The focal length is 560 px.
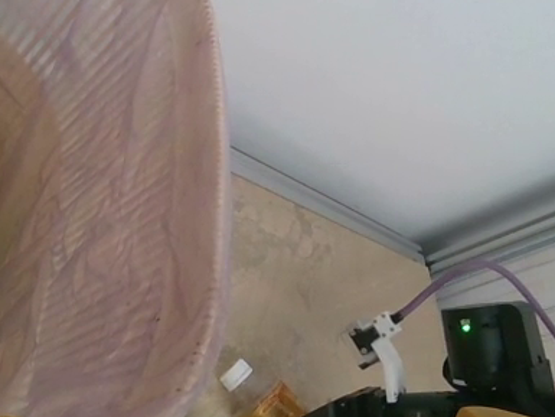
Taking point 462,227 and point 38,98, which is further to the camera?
point 462,227

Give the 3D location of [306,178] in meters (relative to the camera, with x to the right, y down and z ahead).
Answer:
(0.043, -0.047, 0.891)

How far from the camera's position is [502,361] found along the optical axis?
44.5cm

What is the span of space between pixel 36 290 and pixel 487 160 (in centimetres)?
80.8

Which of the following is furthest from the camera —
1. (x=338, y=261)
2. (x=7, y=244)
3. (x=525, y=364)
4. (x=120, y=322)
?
(x=338, y=261)

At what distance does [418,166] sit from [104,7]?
2.364 ft

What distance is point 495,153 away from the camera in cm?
88.8

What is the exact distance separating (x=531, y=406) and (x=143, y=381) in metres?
0.372

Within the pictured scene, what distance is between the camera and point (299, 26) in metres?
0.643

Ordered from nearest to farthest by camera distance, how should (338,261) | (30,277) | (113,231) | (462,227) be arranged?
(113,231)
(30,277)
(338,261)
(462,227)

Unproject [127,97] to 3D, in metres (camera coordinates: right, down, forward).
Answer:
(-0.062, -0.046, 0.229)

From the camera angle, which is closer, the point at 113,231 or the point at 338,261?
the point at 113,231

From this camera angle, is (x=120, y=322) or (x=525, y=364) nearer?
(x=120, y=322)

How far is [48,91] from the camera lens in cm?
26.6

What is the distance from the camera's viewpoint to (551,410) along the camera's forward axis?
0.421m

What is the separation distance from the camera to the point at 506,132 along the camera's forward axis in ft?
2.769

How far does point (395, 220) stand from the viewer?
3.367 feet

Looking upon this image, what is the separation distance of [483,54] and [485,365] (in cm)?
41.3

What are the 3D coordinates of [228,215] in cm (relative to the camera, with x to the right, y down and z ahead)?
(-1.5, 0.2, 17.1)

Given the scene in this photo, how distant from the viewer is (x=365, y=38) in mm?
665

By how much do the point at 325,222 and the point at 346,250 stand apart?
0.170ft

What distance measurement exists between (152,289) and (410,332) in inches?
29.17

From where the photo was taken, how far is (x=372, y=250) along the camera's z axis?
34.53 inches
